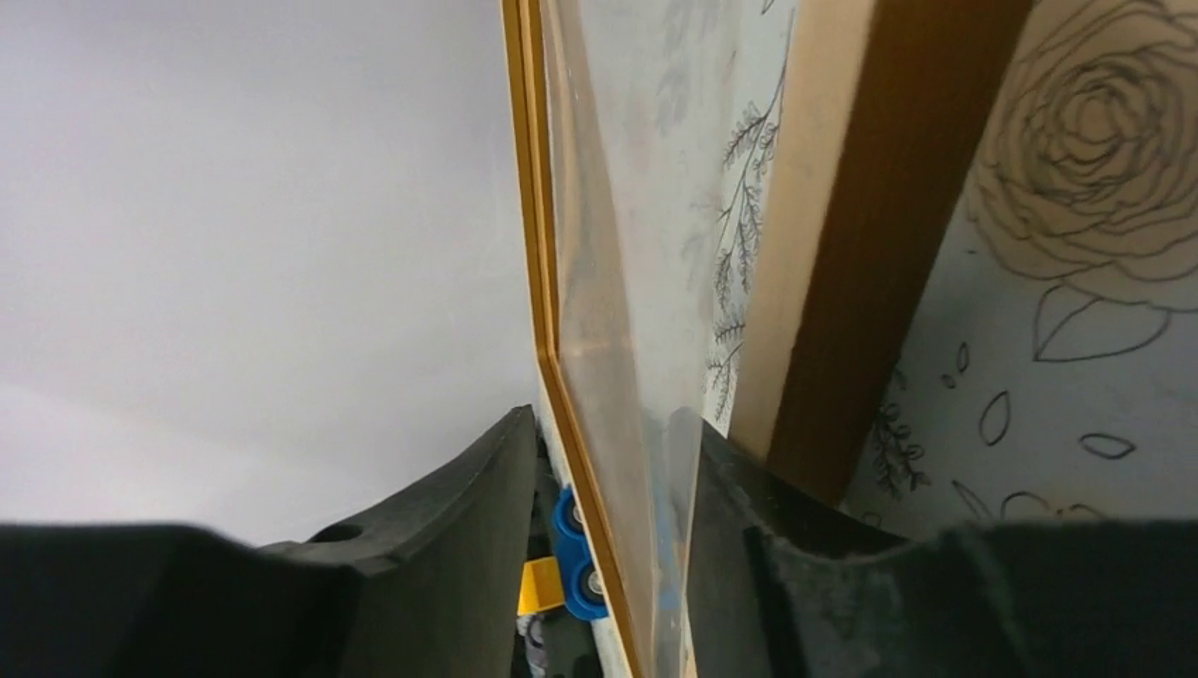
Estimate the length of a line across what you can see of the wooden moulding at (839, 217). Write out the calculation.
Actual size ≈ 2.6 cm
Edges: (771, 191), (936, 254)
Size in the image = √((936 − 771)² + (254 − 191)²) = 177 px
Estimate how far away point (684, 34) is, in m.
0.159
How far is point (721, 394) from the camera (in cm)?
17.8
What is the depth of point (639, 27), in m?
0.192
